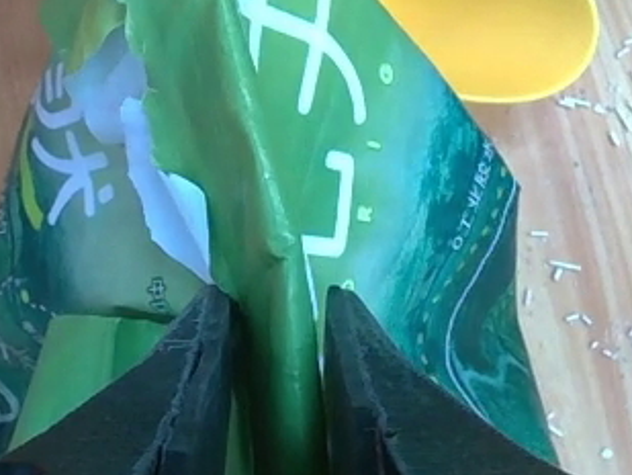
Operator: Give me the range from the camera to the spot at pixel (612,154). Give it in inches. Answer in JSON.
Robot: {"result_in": 12.9}
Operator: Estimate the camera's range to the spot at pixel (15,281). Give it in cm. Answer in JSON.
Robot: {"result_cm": 19.3}
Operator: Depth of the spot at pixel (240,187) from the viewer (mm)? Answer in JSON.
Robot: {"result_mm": 132}
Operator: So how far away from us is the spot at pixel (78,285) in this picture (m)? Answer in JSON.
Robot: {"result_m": 0.165}
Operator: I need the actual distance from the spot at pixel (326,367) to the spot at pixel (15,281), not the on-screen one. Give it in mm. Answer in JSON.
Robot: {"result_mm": 101}
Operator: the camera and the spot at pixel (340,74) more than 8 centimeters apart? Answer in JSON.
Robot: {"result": true}
